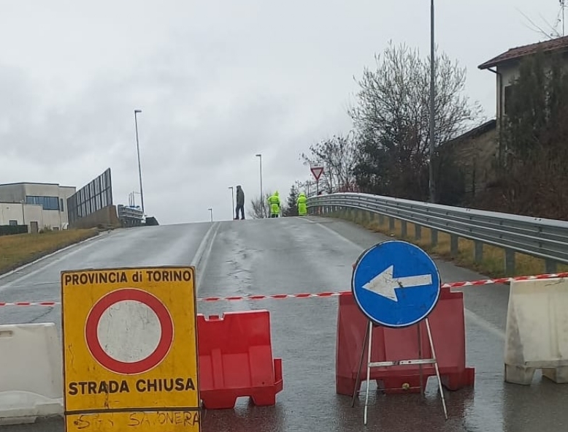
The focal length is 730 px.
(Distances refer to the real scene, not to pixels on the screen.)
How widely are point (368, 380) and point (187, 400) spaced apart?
4.74 ft

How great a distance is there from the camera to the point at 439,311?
20.9ft

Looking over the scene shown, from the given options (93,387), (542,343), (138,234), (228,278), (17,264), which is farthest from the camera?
(138,234)

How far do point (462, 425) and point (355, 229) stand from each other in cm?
1877

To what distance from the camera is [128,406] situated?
525 centimetres

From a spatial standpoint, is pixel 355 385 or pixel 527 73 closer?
pixel 355 385

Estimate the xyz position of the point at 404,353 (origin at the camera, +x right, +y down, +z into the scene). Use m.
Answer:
(1.02, 1.17, 6.29)

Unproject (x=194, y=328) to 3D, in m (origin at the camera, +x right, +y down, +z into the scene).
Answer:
(-0.66, 0.83, 5.36)

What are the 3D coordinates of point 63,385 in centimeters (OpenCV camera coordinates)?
(-163, 125, 529)

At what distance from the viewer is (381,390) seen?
6.33m

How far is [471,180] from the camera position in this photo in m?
35.1

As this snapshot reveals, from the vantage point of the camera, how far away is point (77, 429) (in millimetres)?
5185

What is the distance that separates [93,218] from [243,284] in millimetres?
29280

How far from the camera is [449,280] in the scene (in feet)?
41.1

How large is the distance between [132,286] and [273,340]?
3440mm

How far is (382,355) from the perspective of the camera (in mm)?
6272

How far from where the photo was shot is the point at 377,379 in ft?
20.3

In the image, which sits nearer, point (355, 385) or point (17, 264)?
point (355, 385)

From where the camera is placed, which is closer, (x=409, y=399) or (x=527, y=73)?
(x=409, y=399)

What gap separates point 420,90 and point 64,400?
30.9 meters

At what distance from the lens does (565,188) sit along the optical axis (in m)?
16.4

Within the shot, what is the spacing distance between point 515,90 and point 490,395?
2607 centimetres

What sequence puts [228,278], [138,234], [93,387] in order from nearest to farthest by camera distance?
1. [93,387]
2. [228,278]
3. [138,234]
